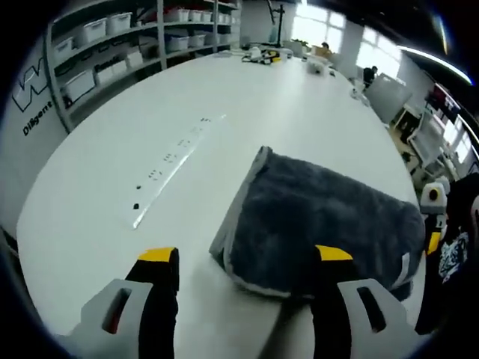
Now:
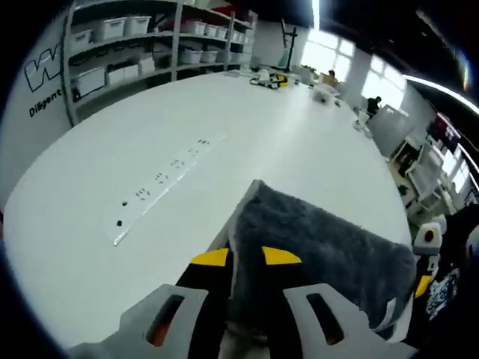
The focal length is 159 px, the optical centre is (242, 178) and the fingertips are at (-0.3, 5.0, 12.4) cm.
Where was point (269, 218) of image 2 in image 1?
[278, 181]
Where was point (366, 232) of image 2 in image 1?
[372, 190]
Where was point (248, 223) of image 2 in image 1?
[259, 186]
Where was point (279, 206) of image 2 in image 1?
[286, 170]
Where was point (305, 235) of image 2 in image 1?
[315, 194]
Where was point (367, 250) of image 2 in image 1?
[375, 208]
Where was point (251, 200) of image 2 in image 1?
[261, 165]
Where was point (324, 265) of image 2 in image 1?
[335, 221]
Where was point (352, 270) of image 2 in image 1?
[363, 225]
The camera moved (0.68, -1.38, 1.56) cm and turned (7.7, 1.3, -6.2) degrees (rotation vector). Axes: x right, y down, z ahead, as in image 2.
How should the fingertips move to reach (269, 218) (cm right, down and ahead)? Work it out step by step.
Match in image 1: (278, 181)
Lens distortion: too large to triangulate
Depth: about 18.9 cm
Right of the camera: about 3.3 cm
Down from the camera: about 4.9 cm
From the fingertips = (right, down, depth) - fingertips = (3.3, 4.9, 18.9) - (-0.3, 5.0, 12.4) = (3.6, -0.1, 6.5) cm
Between the fingers? no
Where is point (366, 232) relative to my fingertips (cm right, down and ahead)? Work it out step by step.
Match in image 1: (372, 190)
Lens distortion: too large to triangulate
Depth: about 19.1 cm
Right of the camera: about 20.5 cm
Down from the camera: about 8.8 cm
From the fingertips = (right, down, depth) - fingertips = (20.5, 8.8, 19.1) - (-0.3, 5.0, 12.4) = (20.8, 3.8, 6.7) cm
Between the fingers? no
